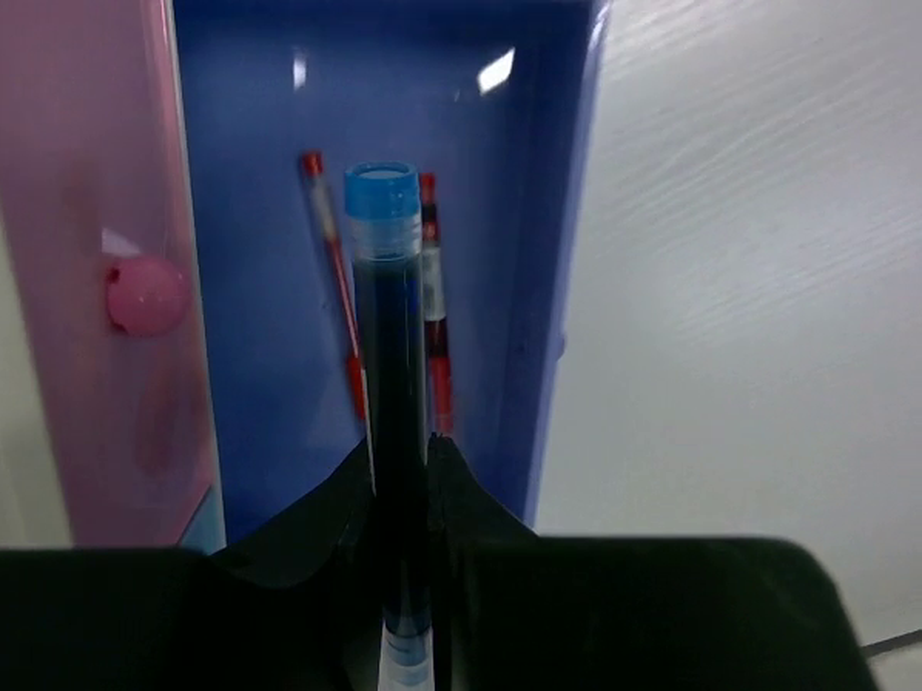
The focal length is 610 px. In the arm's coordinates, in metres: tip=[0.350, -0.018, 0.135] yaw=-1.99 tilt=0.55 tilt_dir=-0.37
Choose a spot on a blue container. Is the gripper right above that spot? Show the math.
Blue container: pixel (471, 91)
Where the gripper would land: (407, 445)
Offset right in the image ≈ 0.019 m
Offset up in the image ≈ 0.092 m
Image right, in the arm's axes = (cos(yaw), sin(yaw)) = (cos(-1.99), sin(-1.99)) = (-0.407, -0.913)
Image up, in the arm's axes = (-sin(yaw), cos(yaw)) = (0.913, -0.407)
Move = offset right · image right + offset up · image up = 0.019 · (-0.407, -0.913) + 0.092 · (0.913, -0.407) = (0.076, -0.055) m
New position = tip + move = (0.350, -0.018) + (0.076, -0.055) = (0.426, -0.073) m
Length of the move = √(0.076² + (-0.055)²) = 0.094 m
Lined up (within 0.02 m)? 0.094 ≥ 0.02, so no
